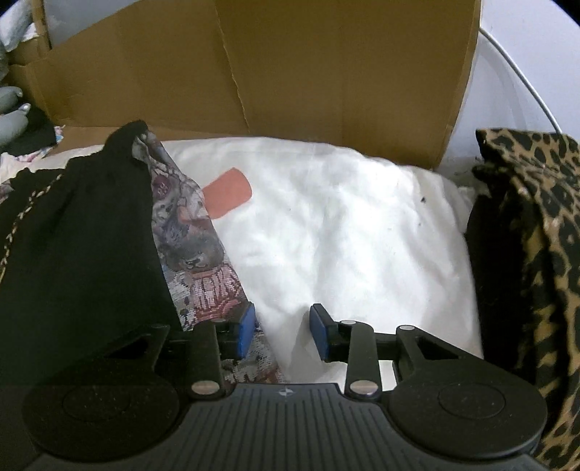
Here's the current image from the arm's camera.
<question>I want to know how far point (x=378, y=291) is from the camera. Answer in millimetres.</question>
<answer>about 158 mm</answer>
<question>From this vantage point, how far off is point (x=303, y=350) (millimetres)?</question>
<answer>about 142 mm</answer>
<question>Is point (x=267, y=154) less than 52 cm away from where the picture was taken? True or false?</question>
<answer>true</answer>
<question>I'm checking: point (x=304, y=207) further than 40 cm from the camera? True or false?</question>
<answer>false</answer>
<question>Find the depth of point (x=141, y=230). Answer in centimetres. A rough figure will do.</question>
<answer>about 18 cm</answer>
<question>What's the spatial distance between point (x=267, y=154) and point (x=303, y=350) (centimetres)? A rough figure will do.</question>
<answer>about 18 cm</answer>
